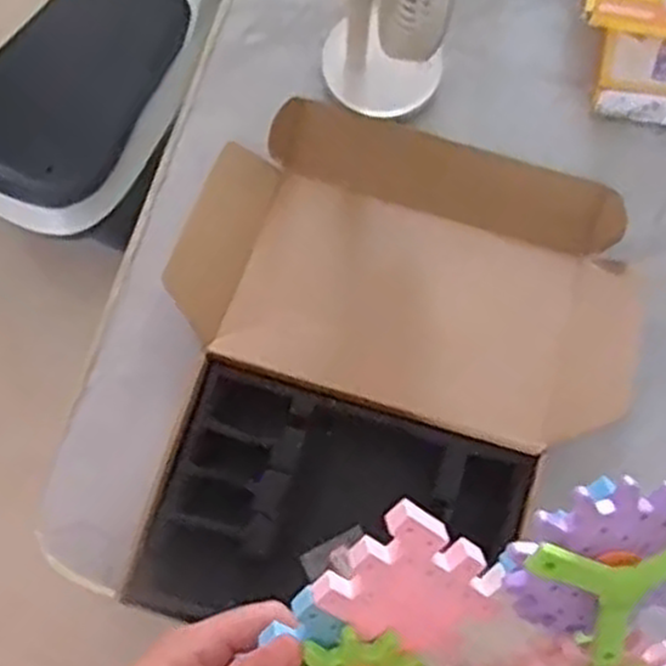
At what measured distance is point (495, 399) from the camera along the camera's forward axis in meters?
0.900

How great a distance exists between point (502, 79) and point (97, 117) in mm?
557

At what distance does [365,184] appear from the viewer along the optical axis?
3.311ft

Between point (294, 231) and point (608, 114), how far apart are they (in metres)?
0.387

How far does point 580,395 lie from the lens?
876 millimetres

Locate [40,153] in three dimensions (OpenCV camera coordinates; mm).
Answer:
(-399, -240, 1263)

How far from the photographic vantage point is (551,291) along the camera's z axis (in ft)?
3.160

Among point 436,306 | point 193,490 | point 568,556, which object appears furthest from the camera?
point 436,306

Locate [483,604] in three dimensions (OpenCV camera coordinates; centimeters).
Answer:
(5.9, 10.7, 33.4)

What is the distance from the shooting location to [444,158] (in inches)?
39.20

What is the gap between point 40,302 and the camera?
1404 mm

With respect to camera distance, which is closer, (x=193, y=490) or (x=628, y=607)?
(x=628, y=607)

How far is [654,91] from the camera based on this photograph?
1.019m

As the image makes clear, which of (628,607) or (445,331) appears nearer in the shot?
(628,607)

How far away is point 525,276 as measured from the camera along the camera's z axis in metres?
0.982

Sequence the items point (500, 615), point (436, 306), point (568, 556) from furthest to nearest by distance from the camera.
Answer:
point (436, 306) → point (500, 615) → point (568, 556)

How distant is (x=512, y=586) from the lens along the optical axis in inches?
12.80

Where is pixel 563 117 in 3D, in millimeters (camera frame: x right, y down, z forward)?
(272, -251, 1071)

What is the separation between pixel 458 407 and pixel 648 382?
0.744 feet

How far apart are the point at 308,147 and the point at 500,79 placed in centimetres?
26.5

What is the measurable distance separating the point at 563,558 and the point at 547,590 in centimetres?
3.2

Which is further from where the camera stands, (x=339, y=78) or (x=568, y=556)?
(x=339, y=78)

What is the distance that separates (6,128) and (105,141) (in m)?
0.132
